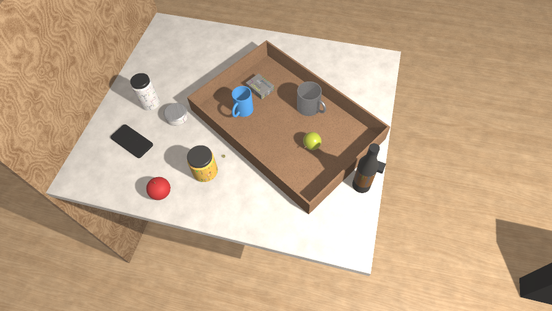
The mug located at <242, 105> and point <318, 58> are 1.4 feet apart.
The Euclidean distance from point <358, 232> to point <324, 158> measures 0.9 feet.
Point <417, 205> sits 7.0 feet from the camera.
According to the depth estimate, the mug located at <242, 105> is 4.5 feet from the camera.
